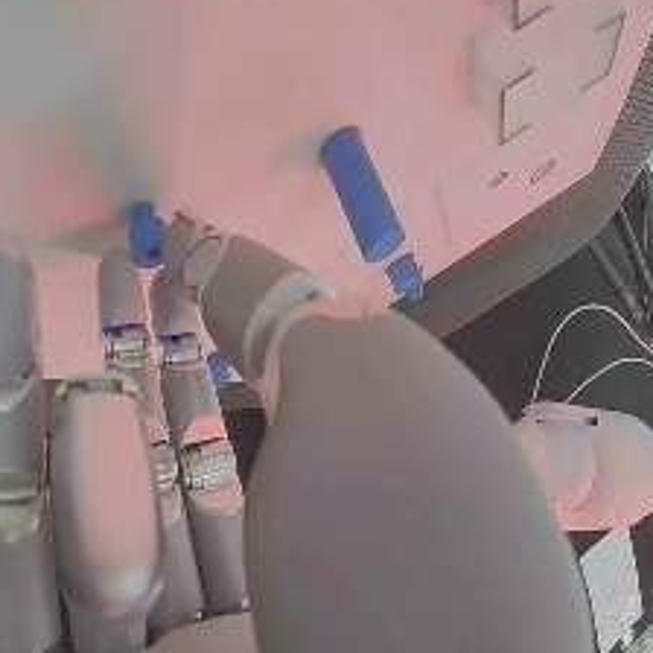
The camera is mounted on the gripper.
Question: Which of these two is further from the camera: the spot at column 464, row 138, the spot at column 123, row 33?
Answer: The spot at column 464, row 138

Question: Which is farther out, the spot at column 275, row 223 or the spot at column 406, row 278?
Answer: The spot at column 406, row 278

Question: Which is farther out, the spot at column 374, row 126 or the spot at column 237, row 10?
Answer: The spot at column 374, row 126

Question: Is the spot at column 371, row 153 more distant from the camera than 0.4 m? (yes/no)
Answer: No

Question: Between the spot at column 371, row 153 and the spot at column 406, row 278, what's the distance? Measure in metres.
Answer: Roughly 0.120 m

